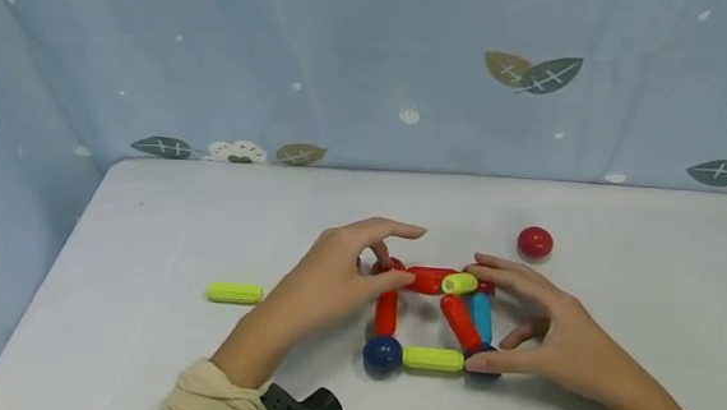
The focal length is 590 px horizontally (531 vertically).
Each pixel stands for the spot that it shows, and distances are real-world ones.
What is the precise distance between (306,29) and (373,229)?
0.206 m

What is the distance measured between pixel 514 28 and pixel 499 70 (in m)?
0.052

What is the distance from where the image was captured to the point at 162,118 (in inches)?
25.74

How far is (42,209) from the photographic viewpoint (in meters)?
0.635

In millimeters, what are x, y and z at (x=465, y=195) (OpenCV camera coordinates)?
(115, -13, 680)

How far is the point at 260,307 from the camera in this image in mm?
482

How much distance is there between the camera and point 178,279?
24.21 inches

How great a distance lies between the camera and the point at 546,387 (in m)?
0.546

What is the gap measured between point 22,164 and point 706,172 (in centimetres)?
72.8

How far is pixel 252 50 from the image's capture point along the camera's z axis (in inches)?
21.57

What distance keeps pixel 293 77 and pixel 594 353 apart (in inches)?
14.61

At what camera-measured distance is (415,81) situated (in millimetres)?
557

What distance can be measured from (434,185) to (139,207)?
336 mm

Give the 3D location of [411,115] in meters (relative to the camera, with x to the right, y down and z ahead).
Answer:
(0.049, -0.102, 0.604)

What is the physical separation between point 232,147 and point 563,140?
1.217 feet

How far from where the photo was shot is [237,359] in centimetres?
45.1

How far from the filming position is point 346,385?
54.7 cm

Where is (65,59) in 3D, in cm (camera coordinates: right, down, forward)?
(-30.7, -16.4, 58.3)
